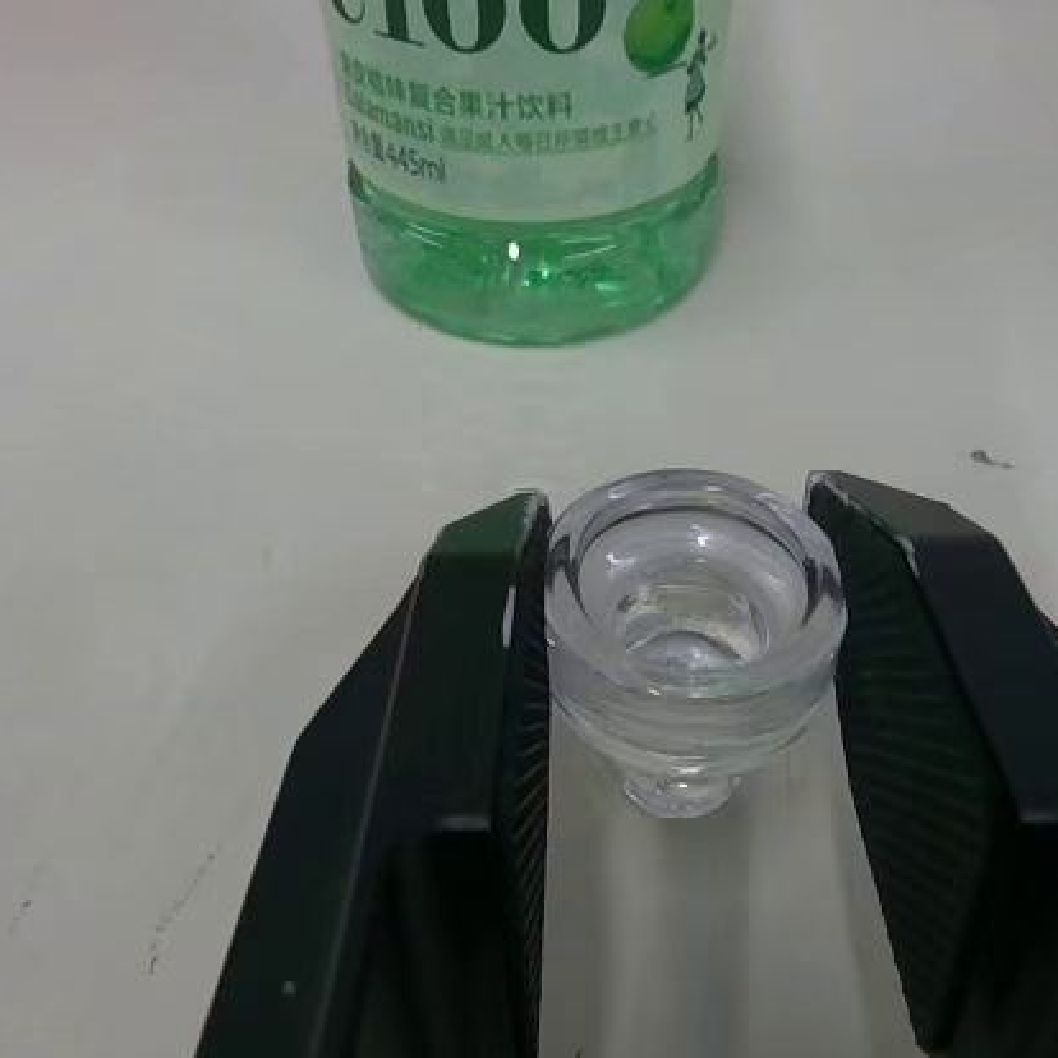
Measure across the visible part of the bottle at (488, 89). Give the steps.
Physical span ≈ 5.6 cm
Opposite edges: (338, 89), (721, 89)
Apparent span = 721 - 338 = 383 px
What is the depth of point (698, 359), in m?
0.159
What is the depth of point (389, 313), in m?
0.166
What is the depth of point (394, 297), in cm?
16.5
